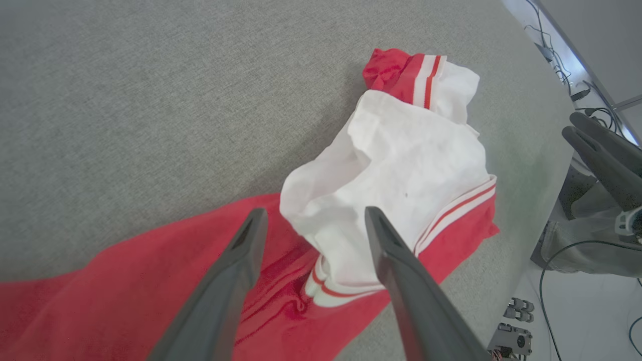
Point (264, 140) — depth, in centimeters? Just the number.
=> 18
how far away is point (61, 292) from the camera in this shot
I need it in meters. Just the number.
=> 0.12
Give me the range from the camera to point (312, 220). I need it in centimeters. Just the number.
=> 12
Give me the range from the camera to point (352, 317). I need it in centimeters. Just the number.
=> 17
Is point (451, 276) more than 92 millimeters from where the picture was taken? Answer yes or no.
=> yes
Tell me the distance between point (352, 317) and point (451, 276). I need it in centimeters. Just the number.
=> 11
